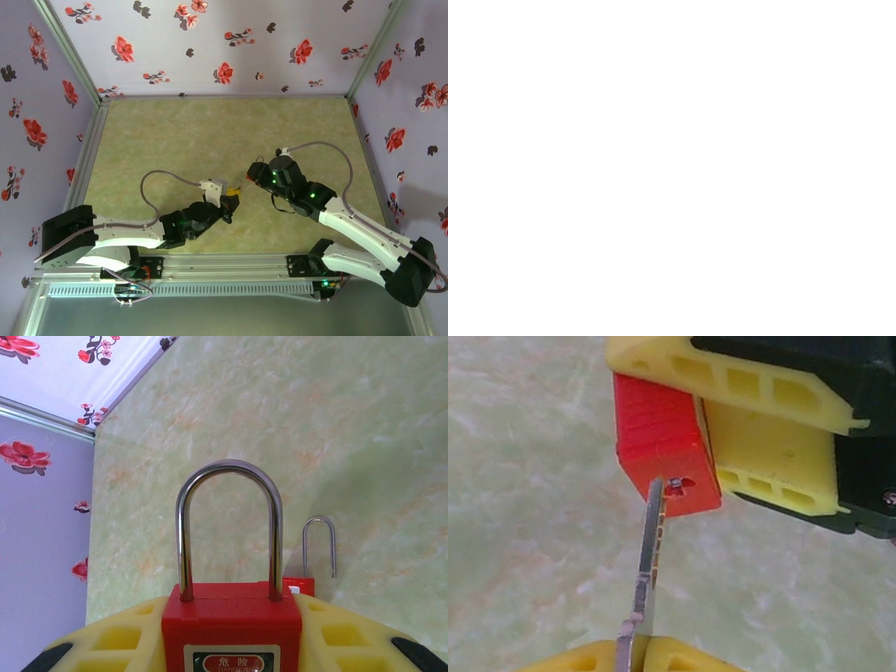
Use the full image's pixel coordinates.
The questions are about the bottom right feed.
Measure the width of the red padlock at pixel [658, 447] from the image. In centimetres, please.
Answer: 2.2 centimetres
